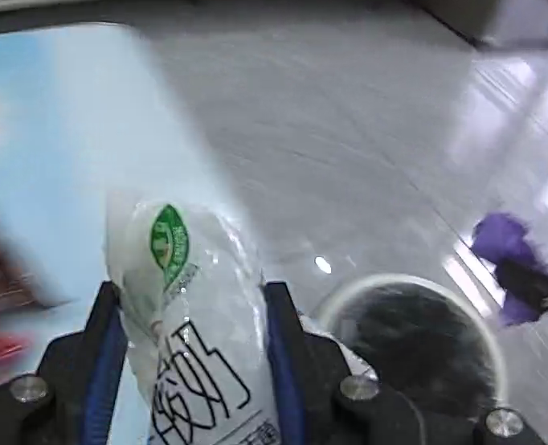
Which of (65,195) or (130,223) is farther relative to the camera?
(65,195)

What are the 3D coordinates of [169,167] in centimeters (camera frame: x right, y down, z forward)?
(-7.2, -3.8, 33.7)

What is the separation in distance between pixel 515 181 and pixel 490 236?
3.993 ft

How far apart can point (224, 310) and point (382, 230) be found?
0.973 meters

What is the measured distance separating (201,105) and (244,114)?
0.107m

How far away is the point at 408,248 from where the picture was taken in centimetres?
101.6

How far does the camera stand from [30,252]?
0.263m

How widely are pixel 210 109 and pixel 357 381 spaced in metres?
1.120

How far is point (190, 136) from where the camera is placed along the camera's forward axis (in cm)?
36.3

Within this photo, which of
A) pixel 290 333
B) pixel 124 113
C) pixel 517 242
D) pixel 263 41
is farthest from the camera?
pixel 263 41

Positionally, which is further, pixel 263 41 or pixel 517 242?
pixel 263 41

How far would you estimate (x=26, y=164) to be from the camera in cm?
30.4

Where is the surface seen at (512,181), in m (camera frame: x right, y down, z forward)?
(0.691, -0.100, 1.304)

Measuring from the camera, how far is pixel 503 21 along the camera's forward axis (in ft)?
5.962

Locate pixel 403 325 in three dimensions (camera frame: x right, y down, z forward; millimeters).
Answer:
(167, 132, 605)

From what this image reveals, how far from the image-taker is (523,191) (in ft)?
4.216

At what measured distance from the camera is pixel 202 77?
1.231m

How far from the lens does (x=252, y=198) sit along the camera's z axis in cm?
99.9

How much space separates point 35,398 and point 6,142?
0.965 feet

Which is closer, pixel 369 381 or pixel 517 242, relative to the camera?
pixel 369 381

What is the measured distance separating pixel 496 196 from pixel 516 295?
1.112 metres

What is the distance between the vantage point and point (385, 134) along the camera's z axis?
1.277 m

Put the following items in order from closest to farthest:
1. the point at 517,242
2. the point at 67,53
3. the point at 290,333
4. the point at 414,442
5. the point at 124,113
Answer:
the point at 414,442
the point at 290,333
the point at 517,242
the point at 124,113
the point at 67,53
